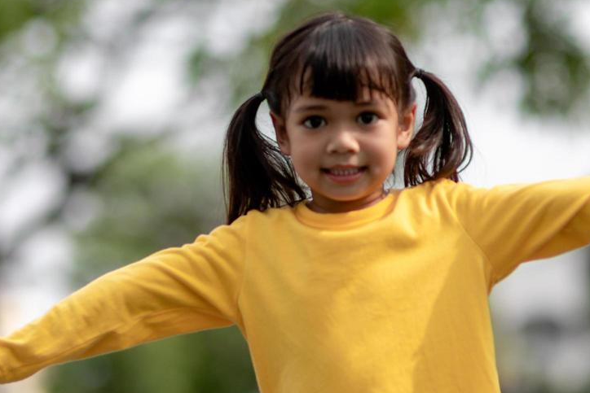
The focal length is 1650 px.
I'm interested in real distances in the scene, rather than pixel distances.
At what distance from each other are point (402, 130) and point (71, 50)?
11842mm

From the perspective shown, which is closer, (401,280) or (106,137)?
(401,280)

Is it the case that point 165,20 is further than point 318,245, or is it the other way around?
point 165,20

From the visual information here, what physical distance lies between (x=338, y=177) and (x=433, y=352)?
0.38 meters

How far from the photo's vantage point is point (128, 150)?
17.6 m

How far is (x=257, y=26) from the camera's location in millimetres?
13563

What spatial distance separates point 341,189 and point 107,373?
5497cm

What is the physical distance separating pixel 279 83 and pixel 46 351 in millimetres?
684

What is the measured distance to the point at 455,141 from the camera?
3412 mm

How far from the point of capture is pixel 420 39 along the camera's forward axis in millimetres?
12341

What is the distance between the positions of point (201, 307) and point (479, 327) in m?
0.55

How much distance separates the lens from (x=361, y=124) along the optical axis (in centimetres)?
312

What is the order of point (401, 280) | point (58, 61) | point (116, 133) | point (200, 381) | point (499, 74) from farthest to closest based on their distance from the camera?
1. point (200, 381)
2. point (116, 133)
3. point (58, 61)
4. point (499, 74)
5. point (401, 280)

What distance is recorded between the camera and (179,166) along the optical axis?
33932 millimetres

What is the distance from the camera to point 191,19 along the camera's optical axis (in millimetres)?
15778

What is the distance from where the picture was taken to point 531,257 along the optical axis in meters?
3.26

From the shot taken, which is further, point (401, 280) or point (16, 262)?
point (16, 262)

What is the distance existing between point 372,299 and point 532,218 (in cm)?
35

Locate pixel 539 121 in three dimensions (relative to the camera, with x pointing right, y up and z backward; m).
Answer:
(1.90, 0.58, -12.77)

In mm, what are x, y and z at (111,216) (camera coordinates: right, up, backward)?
(-3202, -340, -28854)

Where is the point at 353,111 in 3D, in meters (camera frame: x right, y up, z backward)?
(0.11, 0.16, -3.11)

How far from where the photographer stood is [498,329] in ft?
195

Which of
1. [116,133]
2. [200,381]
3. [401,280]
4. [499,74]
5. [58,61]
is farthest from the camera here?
[200,381]
